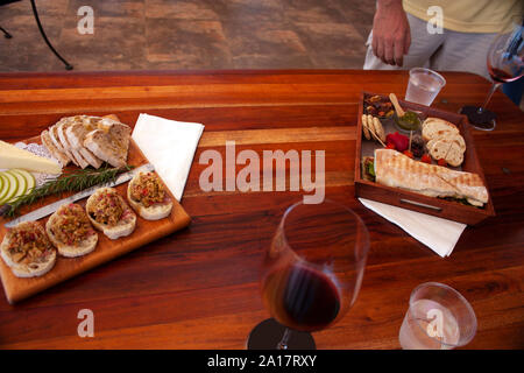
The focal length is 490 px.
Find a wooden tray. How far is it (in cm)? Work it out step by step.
Position in the image: (413, 197)
Edge pixels: (356, 138), (494, 211)
Span in pixels = sqrt((494 - 356)**2 + (211 - 138)**2) = 156 px
Real span ~ 25.8 cm
Depth = focal length * real span / span in pixels = 490 * 25.8 / 156 = 81.0 cm
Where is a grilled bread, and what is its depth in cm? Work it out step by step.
Position in the image: (427, 177)
Edge pixels: (375, 163), (487, 194)
Span in pixels = sqrt((487 - 375)**2 + (194 - 163)**2) = 116 px
Real span ~ 19.2 cm
Depth = focal length * real span / span in pixels = 490 * 19.2 / 116 = 81.1 cm
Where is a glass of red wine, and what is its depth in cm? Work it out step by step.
Position in the image: (310, 274)
Edge pixels: (276, 347), (340, 204)
Span in pixels = sqrt((340 - 276)**2 + (347 - 204)**2) = 157 px
Real span ~ 17.5 cm
Depth = focal length * real span / span in pixels = 490 * 17.5 / 157 = 54.6 cm
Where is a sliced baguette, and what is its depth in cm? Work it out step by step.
Position in the image: (63, 245)
Edge pixels: (51, 215), (86, 253)
Span in pixels = sqrt((86 - 51)**2 + (253 - 215)**2) = 52 px
Real span ~ 7.4 cm
Depth = focal length * real span / span in pixels = 490 * 7.4 / 52 = 69.7 cm
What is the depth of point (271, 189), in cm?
84.2
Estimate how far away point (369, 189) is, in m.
0.817
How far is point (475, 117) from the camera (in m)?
1.060
